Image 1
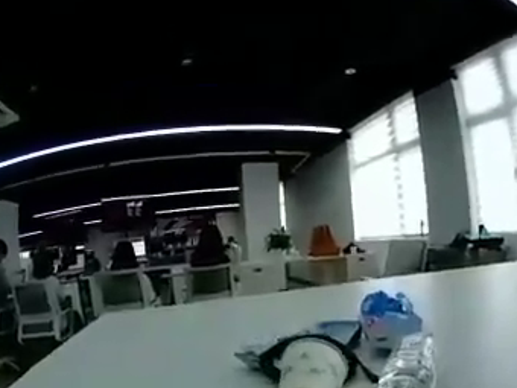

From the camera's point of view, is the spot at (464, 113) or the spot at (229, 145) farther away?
The spot at (229, 145).
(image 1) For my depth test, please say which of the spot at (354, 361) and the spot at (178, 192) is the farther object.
The spot at (178, 192).
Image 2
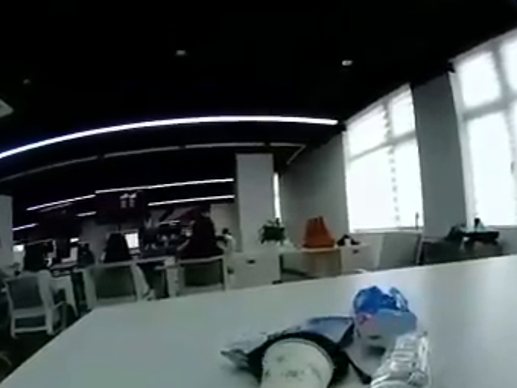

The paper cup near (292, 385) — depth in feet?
About 0.8 ft.
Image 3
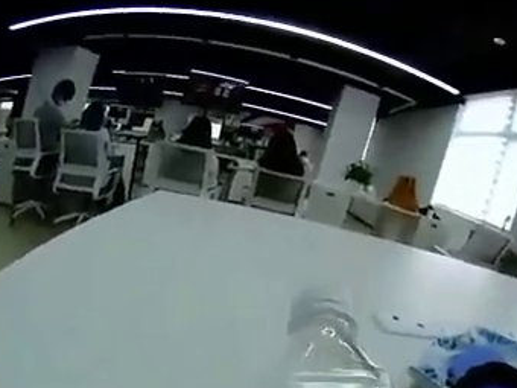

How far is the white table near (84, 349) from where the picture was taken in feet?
About 0.7 ft.
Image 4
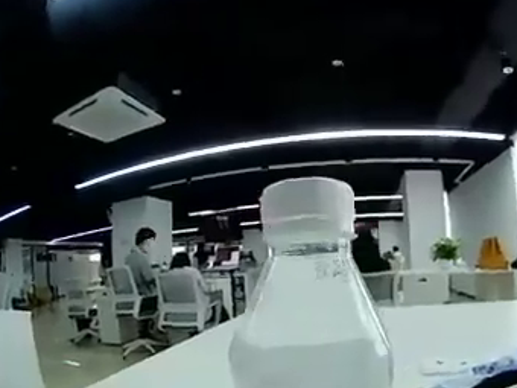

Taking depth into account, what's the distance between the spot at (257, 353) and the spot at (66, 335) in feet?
About 16.9 ft.
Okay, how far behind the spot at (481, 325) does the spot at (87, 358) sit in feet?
About 8.0 ft.
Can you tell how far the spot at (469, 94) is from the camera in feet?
About 11.0 ft.
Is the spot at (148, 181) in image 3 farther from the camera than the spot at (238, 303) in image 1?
Yes.
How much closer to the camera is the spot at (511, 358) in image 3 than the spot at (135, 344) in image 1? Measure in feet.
1.2 ft.
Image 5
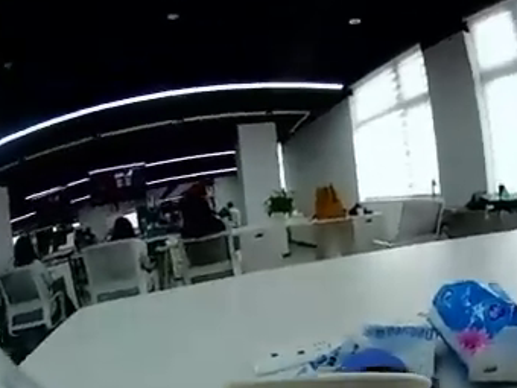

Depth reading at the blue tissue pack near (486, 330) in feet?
About 0.7 ft.
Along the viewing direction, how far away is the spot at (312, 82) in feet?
About 15.4 ft.
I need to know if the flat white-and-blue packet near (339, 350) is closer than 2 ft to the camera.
Yes.
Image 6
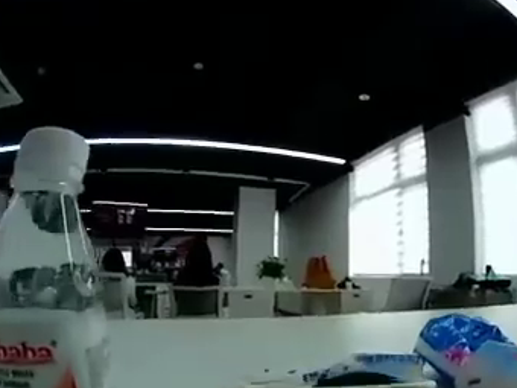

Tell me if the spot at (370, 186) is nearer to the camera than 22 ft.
Yes.
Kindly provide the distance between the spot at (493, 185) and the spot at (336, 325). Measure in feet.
About 9.4 ft.
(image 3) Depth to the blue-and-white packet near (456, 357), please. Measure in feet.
About 0.8 ft.
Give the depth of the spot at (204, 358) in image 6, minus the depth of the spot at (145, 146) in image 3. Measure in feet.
-10.5 ft.
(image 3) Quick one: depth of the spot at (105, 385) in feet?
About 0.6 ft.
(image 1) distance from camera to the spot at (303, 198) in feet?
About 19.7 ft.
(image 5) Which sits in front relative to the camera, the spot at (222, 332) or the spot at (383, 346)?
The spot at (383, 346).
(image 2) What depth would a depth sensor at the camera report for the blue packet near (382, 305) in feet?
About 1.4 ft.
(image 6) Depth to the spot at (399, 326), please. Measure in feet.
About 2.4 ft.
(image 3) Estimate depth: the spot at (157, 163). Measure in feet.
About 9.0 ft.
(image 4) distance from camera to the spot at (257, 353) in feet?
About 0.3 ft.
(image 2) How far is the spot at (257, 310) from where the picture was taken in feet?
About 2.4 ft.
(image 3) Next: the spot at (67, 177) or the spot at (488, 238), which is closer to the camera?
The spot at (488, 238).
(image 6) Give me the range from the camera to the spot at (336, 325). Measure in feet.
About 2.6 ft.
